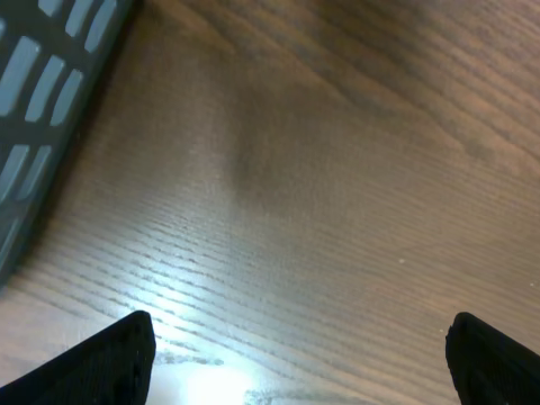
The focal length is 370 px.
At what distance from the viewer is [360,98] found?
0.751 ft

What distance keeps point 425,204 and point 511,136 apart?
0.077 meters

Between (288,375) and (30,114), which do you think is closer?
(30,114)

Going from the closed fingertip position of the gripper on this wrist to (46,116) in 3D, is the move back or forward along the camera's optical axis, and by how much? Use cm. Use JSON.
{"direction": "forward", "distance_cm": 6.3}

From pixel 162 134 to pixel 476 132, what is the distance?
203 mm

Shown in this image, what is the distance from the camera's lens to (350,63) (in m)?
0.227

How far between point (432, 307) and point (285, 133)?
15.5 cm

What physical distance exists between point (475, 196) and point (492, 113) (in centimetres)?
5.7

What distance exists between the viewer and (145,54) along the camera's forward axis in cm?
21.9

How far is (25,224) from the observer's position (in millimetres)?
203

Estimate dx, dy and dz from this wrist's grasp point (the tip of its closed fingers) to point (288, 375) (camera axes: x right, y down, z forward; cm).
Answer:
(0.6, 8.0, 14.5)

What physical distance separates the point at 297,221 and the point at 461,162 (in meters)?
0.118

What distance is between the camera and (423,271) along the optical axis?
0.789ft

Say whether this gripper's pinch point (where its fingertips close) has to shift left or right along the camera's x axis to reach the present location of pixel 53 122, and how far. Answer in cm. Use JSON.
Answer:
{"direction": "left", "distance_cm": 10.1}

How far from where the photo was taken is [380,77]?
22.9 cm

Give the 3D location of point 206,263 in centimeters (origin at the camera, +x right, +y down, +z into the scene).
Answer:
(-3.9, 3.8, 23.1)

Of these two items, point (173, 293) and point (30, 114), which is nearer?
point (30, 114)

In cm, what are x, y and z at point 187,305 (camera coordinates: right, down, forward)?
(-5.1, 6.4, 23.2)

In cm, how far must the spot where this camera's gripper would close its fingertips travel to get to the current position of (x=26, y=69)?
12.2

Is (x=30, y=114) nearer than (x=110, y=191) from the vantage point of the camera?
Yes

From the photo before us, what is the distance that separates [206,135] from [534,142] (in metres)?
0.222

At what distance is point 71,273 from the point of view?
0.744 ft

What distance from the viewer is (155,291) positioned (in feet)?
0.756

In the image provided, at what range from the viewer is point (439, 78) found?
9.09 inches

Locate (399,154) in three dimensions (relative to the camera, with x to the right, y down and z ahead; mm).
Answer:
(85, -31, 233)
